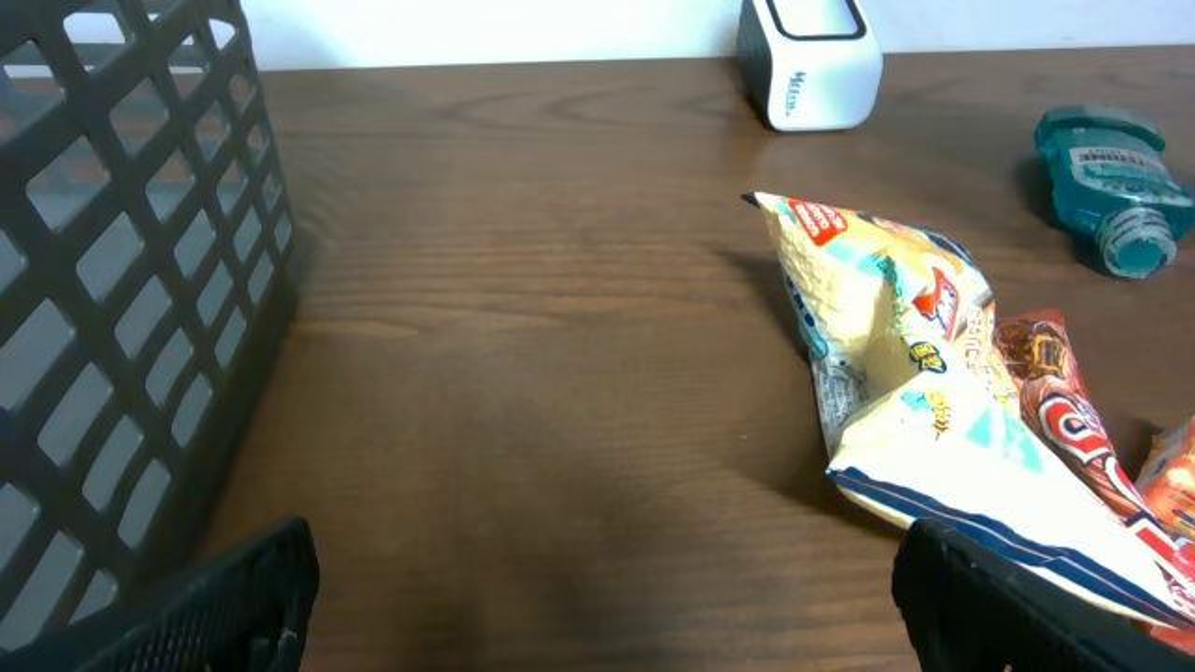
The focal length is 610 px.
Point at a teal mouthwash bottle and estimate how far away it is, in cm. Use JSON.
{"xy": [1123, 204], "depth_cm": 35.6}
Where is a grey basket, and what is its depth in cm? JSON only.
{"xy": [101, 364], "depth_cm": 16.0}
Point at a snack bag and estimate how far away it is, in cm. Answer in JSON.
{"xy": [940, 456], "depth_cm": 18.3}
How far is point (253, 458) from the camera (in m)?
0.256
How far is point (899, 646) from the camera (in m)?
0.211
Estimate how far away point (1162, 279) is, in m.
0.361
